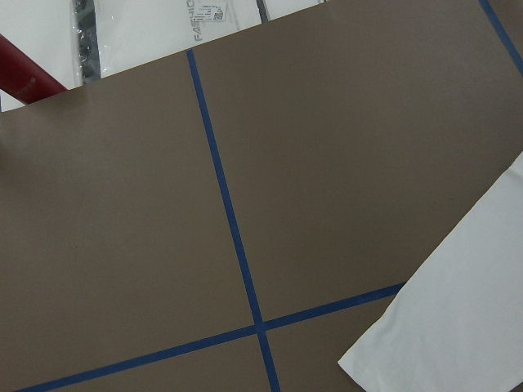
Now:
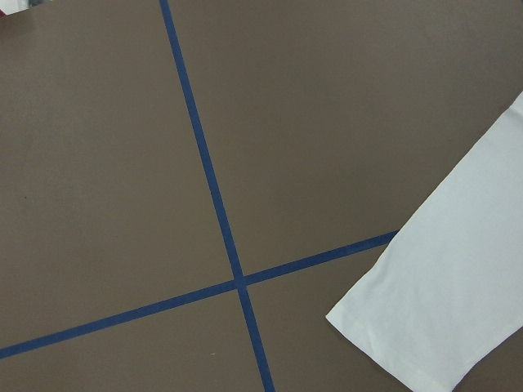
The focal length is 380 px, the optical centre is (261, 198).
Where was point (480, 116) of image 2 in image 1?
[482, 176]
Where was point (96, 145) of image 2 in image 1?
[136, 202]
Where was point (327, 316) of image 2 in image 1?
[339, 362]
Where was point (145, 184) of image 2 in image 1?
[177, 236]
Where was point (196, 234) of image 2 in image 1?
[221, 282]
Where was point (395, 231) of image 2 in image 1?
[402, 283]
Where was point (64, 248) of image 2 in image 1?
[107, 293]
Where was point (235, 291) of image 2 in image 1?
[255, 335]
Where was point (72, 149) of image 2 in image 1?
[116, 205]
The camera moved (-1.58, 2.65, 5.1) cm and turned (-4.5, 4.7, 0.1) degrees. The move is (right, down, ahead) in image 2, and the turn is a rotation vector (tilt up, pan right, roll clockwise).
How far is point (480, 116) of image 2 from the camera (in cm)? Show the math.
Same point in image 1: (482, 176)
Lens distortion: small
Without the rotation = (482, 176) rotated by (4.5, -4.7, -0.1) degrees = (443, 147)
Disparity in x = 443 - 480 = -37 px
Pixels from centre = 443 - 261 = 182 px
Depth = (focal length * move right - pixels from centre * move ahead) / disparity = (380 * (-1.58) - 182 * 5.1) / (-37) = (-600.4 - 928.2) / (-37) = -1528.6 / (-37) = 41.3 cm
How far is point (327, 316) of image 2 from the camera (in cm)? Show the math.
Same point in image 1: (339, 362)
Lens distortion: small
Without the rotation = (339, 362) rotated by (4.5, -4.7, -0.1) degrees = (305, 326)
Disparity in x = 305 - 327 = -22 px
Pixels from centre = 305 - 261 = 44 px
Depth = (focal length * move right - pixels from centre * move ahead) / disparity = (380 * (-1.58) - 44 * 5.1) / (-22) = (-600.4 - 224.4) / (-22) = -824.8 / (-22) = 37.5 cm
